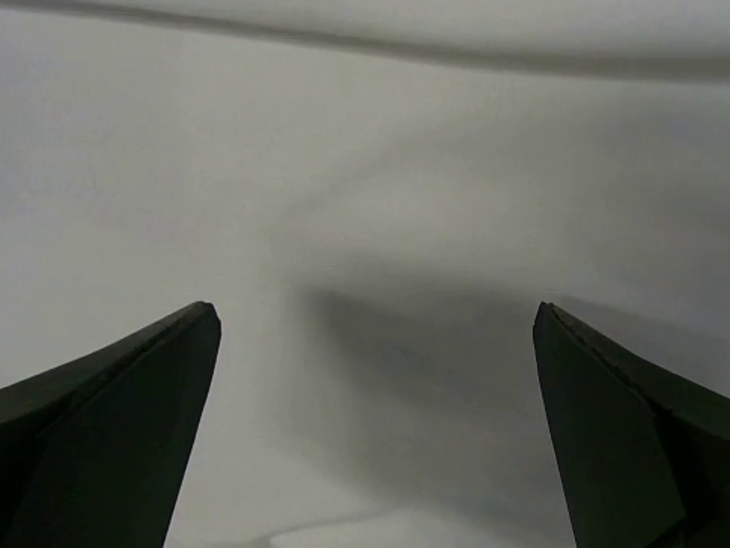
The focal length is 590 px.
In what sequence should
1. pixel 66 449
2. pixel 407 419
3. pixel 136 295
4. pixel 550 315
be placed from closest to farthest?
pixel 66 449 < pixel 550 315 < pixel 407 419 < pixel 136 295

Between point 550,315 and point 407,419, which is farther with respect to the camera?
point 407,419

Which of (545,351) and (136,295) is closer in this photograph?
(545,351)

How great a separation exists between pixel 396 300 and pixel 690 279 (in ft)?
0.265

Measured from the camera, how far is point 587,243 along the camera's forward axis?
150mm

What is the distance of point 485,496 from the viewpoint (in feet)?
0.623

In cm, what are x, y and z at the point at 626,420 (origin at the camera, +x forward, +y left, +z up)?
(8.9, -4.1, -2.3)

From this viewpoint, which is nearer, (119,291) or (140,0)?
(140,0)

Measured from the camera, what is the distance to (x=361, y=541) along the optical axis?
217 millimetres

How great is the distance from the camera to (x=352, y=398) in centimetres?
19.7

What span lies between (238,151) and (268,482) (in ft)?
0.407

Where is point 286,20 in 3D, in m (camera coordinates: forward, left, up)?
(0.163, 0.022, 0.071)

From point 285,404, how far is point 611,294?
0.382ft

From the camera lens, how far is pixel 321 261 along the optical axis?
0.185 m

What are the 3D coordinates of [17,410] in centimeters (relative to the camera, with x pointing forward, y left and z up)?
(8.2, 4.7, -1.8)

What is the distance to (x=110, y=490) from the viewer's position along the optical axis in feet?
0.323

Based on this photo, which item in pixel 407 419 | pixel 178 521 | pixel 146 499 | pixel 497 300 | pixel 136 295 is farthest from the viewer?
pixel 178 521

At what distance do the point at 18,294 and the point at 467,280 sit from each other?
189 mm

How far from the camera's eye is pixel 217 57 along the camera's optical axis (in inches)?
6.89

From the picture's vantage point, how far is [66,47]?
196 millimetres

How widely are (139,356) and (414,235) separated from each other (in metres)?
0.086

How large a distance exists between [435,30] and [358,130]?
34 mm

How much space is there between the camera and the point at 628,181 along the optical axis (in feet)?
0.464
